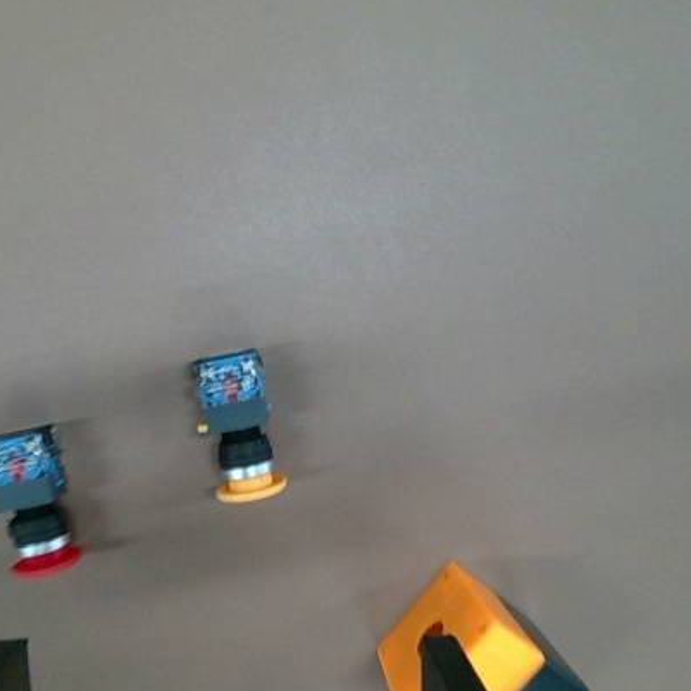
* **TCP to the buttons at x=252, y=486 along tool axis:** 7.8 in.
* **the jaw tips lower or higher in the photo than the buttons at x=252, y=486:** Lower.
